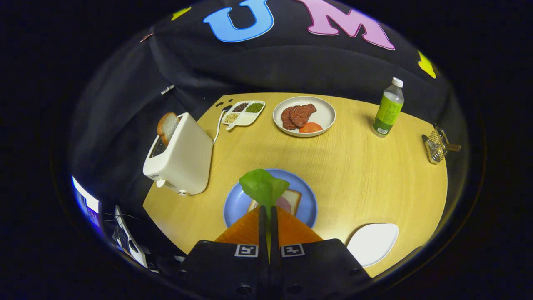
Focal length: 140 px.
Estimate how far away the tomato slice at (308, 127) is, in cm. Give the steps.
Physical size ≈ 6.5 cm
Edges: (300, 127), (322, 127)
Size in pixels = 322 − 300 = 22 px
Distance = focal length × physical size ÷ size in pixels = 140 × 6.5 ÷ 22 = 41.4 cm
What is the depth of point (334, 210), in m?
0.249
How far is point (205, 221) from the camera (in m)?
0.290
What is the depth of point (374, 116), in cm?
37.3
